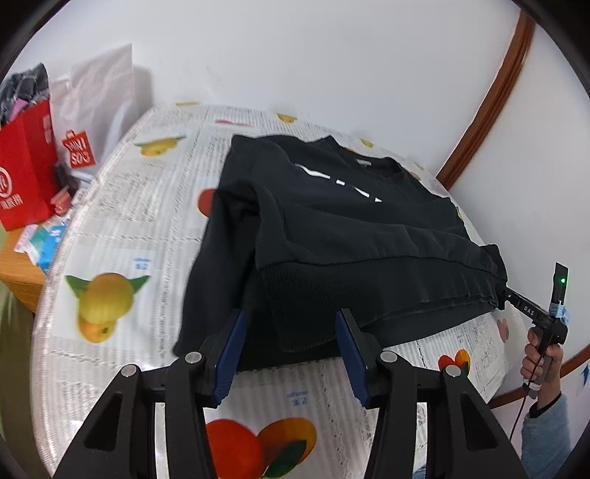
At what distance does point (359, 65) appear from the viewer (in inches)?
15.37

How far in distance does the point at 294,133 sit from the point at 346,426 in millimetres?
487

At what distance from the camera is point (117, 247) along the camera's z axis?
0.533 ft

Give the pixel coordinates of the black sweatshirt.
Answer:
(332, 236)

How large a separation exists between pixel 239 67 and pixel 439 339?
613 millimetres

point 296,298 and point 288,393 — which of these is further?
point 288,393

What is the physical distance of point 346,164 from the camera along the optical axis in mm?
362

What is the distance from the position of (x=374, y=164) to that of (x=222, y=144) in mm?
299

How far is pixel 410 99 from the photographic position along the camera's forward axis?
469mm

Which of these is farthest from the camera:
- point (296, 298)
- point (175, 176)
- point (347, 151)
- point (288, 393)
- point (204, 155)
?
point (347, 151)

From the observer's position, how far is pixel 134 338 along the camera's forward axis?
12.7 cm

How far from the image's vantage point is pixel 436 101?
468 mm

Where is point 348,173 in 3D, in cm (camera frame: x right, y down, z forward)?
(9.2, -12.8, 34.5)

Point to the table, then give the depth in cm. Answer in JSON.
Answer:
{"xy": [122, 228], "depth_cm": 17.5}

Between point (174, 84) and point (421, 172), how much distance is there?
76.0 centimetres

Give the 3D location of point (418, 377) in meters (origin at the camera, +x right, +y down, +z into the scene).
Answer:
(0.044, 0.044, 0.060)

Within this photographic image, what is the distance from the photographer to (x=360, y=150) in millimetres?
502

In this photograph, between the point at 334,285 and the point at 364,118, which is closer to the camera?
the point at 334,285

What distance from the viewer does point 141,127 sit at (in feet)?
0.947
